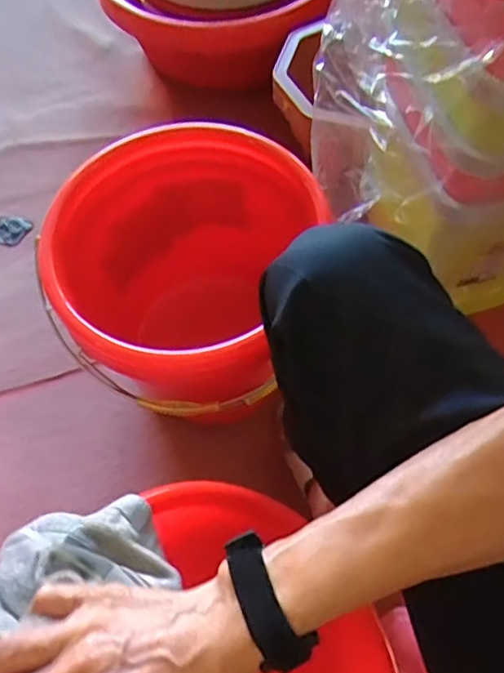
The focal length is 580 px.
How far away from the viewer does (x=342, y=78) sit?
0.594 meters

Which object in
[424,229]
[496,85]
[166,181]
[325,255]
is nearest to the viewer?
[325,255]

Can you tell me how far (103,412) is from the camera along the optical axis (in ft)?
2.741

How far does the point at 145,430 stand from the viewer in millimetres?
831

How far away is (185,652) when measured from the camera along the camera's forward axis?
12.35 inches

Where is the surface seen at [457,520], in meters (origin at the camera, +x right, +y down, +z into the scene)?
(0.114, 0.101, 0.321)

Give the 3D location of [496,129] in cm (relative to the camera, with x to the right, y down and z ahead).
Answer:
(21.3, -18.0, 50.2)

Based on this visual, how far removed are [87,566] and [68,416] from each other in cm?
48.3

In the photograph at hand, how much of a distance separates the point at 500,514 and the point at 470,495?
2.0 centimetres

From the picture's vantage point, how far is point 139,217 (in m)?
0.772

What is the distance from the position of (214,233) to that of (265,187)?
0.390 ft

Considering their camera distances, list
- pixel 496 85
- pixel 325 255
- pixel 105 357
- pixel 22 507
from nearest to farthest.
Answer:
1. pixel 325 255
2. pixel 496 85
3. pixel 105 357
4. pixel 22 507

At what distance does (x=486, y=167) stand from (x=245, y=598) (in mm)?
430

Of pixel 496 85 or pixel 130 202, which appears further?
pixel 130 202

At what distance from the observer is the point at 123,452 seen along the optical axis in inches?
32.52

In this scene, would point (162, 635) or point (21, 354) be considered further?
point (21, 354)

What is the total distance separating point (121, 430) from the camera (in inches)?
32.76

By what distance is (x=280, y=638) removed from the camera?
0.319m

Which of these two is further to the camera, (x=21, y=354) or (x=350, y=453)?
(x=21, y=354)

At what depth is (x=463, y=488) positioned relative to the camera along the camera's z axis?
31.8 cm

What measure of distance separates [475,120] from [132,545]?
0.444 m

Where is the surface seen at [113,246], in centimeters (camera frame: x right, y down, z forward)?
(-19.2, -12.6, 80.7)
